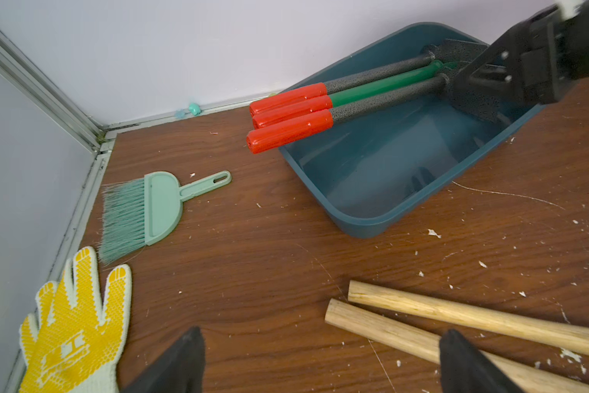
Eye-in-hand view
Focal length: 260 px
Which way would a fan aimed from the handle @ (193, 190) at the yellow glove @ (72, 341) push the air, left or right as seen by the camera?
left
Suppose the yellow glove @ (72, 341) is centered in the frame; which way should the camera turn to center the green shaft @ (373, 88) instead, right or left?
right
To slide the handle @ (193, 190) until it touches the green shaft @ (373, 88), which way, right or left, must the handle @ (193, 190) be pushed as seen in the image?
right
